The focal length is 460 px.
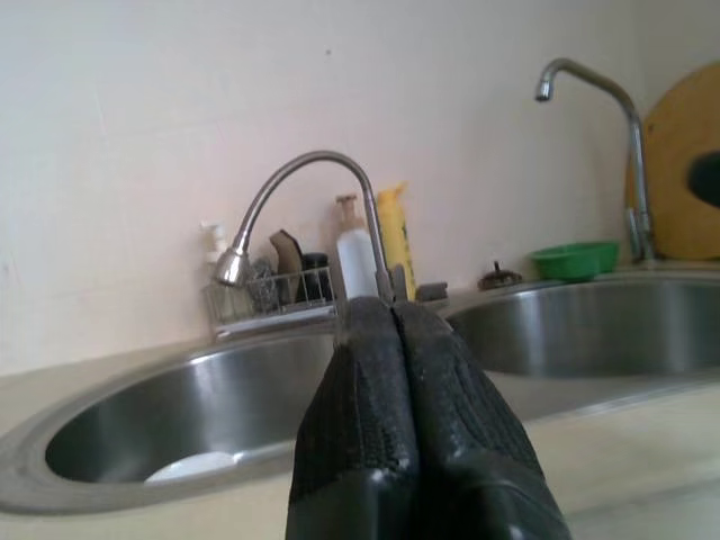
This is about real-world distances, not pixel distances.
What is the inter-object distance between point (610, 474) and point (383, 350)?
211mm

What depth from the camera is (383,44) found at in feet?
2.571

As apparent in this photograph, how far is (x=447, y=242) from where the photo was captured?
793 mm

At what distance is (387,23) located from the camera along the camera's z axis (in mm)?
786

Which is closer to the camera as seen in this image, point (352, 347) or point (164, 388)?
point (352, 347)

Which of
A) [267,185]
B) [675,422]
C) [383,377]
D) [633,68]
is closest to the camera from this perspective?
[383,377]

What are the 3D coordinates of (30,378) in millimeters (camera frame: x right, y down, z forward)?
(-497, 165, 682)

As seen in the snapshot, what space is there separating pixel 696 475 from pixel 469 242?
23.64 inches

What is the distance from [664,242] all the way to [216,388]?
72.4 cm

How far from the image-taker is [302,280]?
0.705 m

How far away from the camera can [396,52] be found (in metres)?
0.786

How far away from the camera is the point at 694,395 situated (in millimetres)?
284

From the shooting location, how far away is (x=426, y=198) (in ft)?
2.575

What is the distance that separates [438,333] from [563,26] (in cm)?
92.9

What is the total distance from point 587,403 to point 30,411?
1.900ft

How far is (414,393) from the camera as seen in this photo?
66 millimetres

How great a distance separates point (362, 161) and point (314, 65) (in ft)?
0.589

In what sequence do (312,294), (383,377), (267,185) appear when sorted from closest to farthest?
(383,377) < (267,185) < (312,294)

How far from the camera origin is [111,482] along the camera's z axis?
0.503 m

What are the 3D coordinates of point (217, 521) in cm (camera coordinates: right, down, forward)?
(-7.8, 13.6, 24.4)

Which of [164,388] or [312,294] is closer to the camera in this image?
[164,388]

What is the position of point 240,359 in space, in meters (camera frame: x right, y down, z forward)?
(-0.179, 0.133, 0.665)

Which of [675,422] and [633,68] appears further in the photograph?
[633,68]
